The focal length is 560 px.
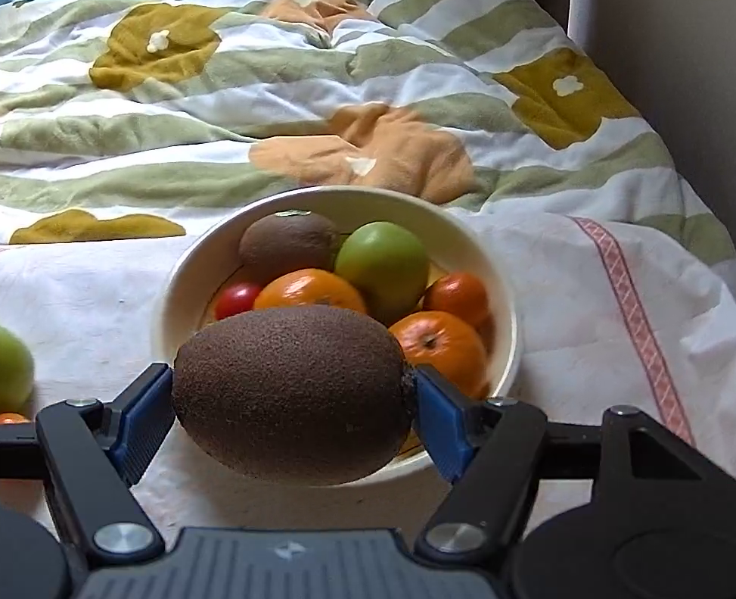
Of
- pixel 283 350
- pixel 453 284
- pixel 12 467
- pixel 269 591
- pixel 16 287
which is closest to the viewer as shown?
pixel 269 591

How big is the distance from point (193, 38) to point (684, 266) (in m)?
0.815

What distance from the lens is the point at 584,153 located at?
0.705 meters

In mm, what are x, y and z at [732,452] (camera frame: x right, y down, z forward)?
(212, 92, 267)

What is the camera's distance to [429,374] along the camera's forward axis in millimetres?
128

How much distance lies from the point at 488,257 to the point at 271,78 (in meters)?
0.581

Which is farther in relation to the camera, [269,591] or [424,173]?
[424,173]

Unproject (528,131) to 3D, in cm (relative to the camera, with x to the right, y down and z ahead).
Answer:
(23.0, -22.8, 74.6)

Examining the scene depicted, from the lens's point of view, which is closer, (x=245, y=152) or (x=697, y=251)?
(x=697, y=251)

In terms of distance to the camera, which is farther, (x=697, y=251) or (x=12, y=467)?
(x=697, y=251)

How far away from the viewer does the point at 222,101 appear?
2.543ft

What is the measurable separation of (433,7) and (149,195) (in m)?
0.658

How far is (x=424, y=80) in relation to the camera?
0.781 m

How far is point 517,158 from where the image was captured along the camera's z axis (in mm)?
713

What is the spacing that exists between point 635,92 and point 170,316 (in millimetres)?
1116

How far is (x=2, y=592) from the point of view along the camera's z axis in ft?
0.138

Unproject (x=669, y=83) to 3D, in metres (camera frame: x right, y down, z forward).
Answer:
(0.606, -0.395, 0.932)

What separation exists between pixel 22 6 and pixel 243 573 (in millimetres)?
1410

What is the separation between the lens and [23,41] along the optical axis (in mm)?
946

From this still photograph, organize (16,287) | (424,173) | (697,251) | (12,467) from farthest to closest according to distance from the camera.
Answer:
1. (424,173)
2. (697,251)
3. (16,287)
4. (12,467)

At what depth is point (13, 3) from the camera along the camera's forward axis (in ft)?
3.339

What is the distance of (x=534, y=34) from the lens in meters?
0.888

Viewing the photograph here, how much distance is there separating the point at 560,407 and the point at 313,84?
632mm
